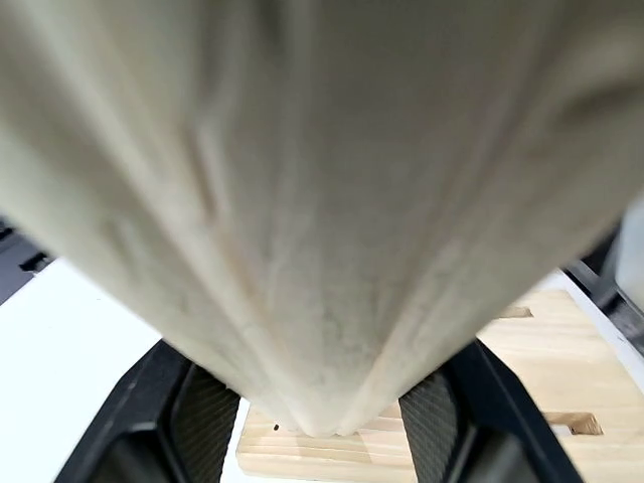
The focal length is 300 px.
**Question:** Give me the depth of the surface at (36,19).
(A) 4.6 cm
(B) 2.3 cm
**Answer:** A

**Question:** Work out how far the surface at (538,81) is from the surface at (46,438).
(A) 36.6 cm
(B) 58.1 cm
**Answer:** A

**Question:** Please report the distance between the lens and the surface at (210,369).
(A) 2.3 cm
(B) 1.4 cm
(C) 6.6 cm
(D) 3.9 cm
**Answer:** C

**Question:** Taking the surface at (7,30) as the reference, how far behind it is the surface at (46,438) in depth?
(A) 11.1 cm
(B) 3.5 cm
(C) 19.8 cm
(D) 6.3 cm
**Answer:** C

